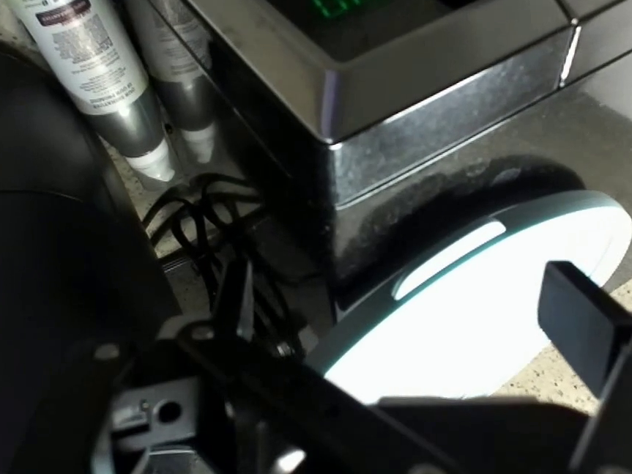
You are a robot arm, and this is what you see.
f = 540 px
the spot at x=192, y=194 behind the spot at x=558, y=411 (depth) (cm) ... 37.6
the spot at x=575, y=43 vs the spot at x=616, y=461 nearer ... spot at x=616, y=461
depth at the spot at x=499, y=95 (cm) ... 16.4
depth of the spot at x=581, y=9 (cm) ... 16.4
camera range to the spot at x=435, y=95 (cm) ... 14.9
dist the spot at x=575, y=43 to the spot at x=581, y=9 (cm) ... 1.0
